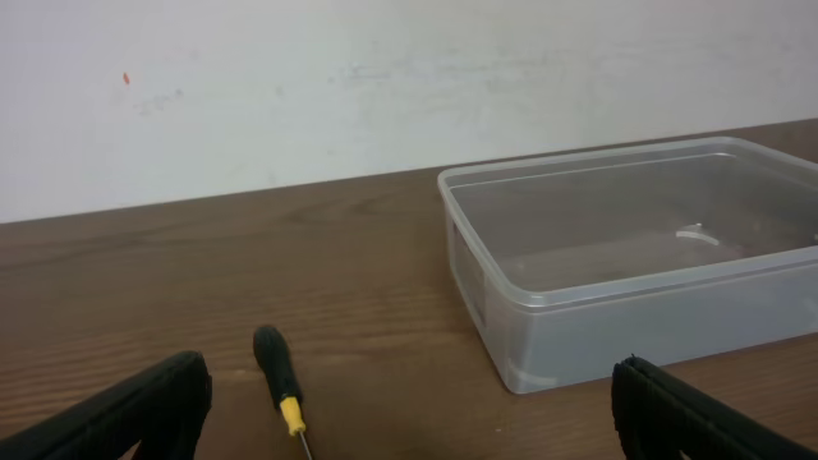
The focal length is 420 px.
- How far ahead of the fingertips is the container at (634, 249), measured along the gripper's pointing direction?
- 29.8 cm
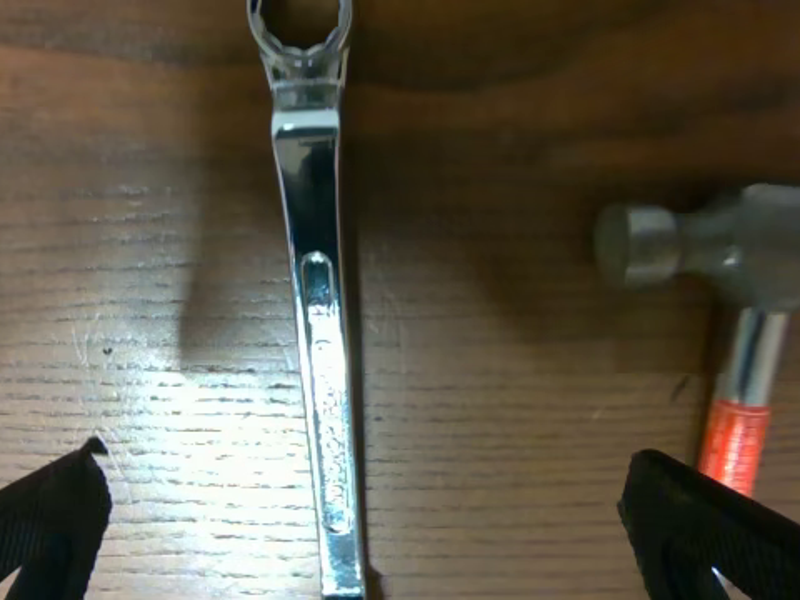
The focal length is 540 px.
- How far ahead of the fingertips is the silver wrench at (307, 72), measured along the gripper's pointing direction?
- 3.0 cm
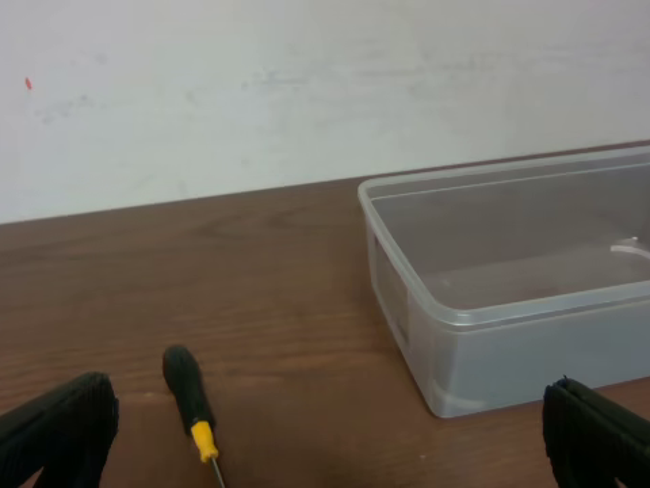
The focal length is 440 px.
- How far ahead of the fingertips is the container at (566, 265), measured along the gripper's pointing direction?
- 29.8 cm
